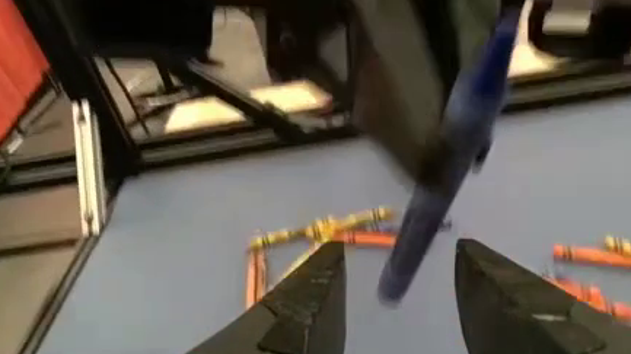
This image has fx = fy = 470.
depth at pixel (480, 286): 86 millimeters
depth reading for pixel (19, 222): 595 millimeters
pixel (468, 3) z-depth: 105 millimeters
